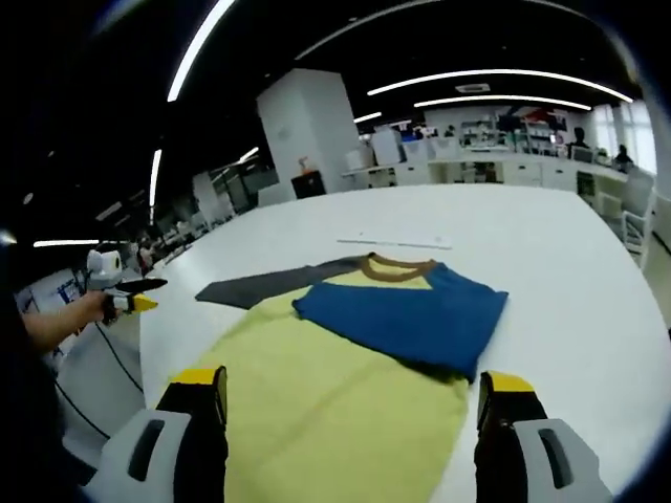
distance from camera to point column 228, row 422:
7.2 inches
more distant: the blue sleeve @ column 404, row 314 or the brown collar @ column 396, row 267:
the brown collar
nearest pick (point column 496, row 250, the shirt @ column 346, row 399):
the shirt @ column 346, row 399
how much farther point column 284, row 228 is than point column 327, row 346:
23.1 inches
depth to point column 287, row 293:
15.3 inches
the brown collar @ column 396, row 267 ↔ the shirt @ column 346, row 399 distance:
9.5 inches
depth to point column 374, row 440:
5.8 inches
